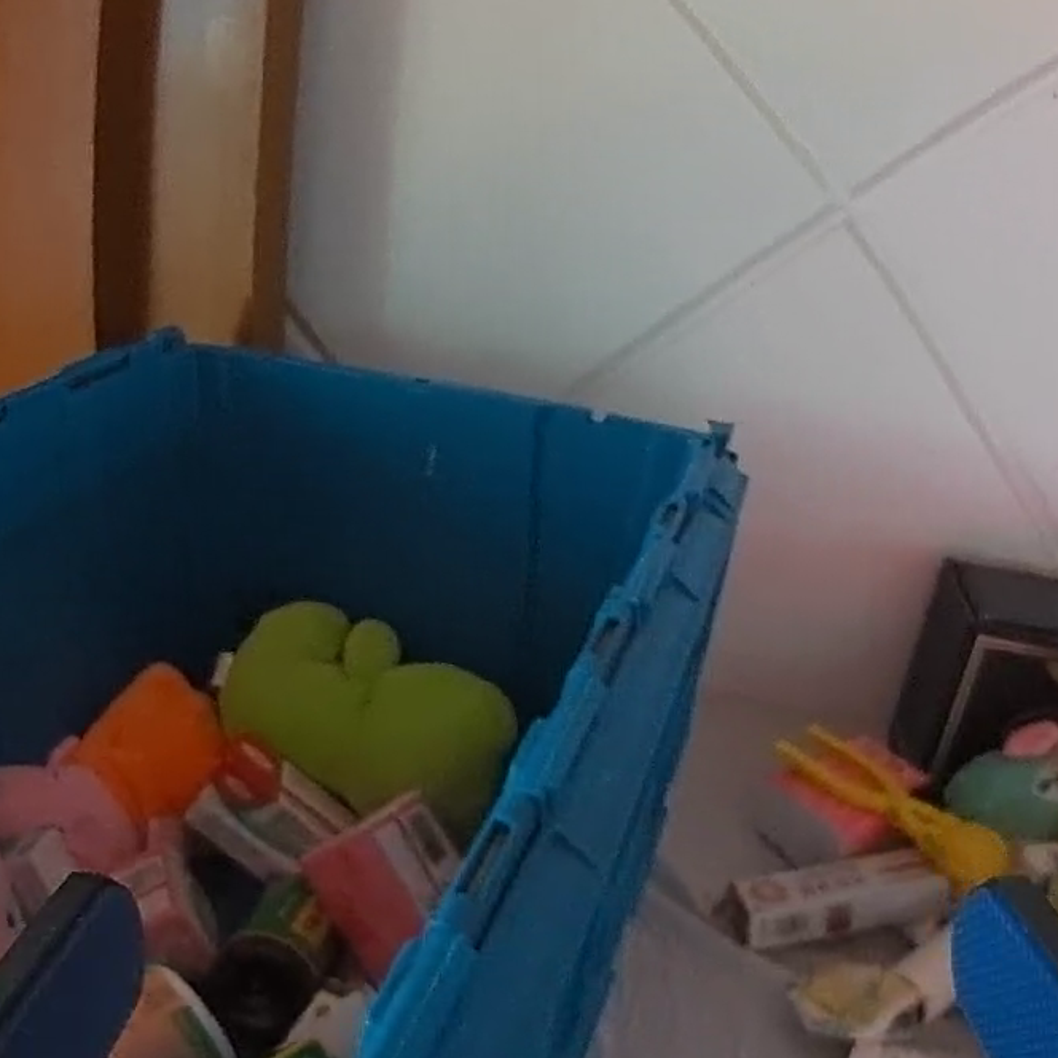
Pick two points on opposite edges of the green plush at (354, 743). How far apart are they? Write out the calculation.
True span ≈ 9.1 cm
Edges: (329, 788), (400, 662)
Span in pixels = √((400 − 329)² + (788 − 662)²) = 145 px
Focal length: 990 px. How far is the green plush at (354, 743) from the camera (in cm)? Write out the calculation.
Depth = focal length × true span ÷ span in pixels = 990 × 9.1 ÷ 145 = 62.1 cm
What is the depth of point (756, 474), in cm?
77.9
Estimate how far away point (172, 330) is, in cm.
63.4
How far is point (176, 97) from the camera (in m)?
0.63
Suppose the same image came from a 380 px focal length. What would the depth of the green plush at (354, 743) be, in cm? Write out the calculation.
Depth = focal length × true span ÷ span in pixels = 380 × 9.1 ÷ 145 = 23.8 cm
